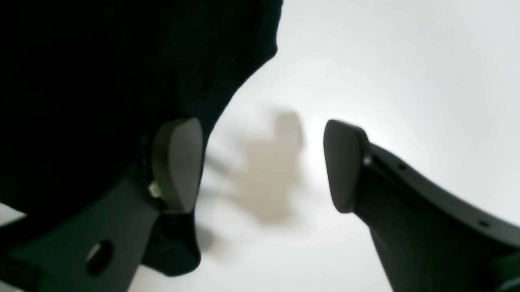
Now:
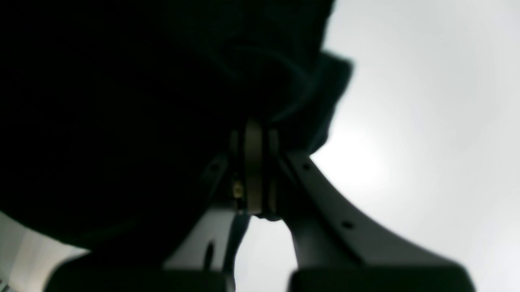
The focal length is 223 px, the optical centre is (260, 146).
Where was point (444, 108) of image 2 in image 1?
out of view
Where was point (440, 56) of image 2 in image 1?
out of view
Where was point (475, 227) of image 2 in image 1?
[506, 78]
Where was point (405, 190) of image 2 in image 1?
[403, 29]
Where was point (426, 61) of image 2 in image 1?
out of view
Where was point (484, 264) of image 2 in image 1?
out of view
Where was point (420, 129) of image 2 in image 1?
out of view
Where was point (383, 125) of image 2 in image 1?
out of view
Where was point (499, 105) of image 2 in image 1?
out of view
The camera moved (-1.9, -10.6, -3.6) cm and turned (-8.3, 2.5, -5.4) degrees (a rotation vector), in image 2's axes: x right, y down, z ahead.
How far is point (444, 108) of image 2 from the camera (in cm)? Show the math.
In image 1: out of view, so can't triangulate
Depth by eye: about 13.7 cm
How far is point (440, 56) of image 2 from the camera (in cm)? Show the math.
In image 1: out of view, so can't triangulate
Depth by eye: about 12.9 cm
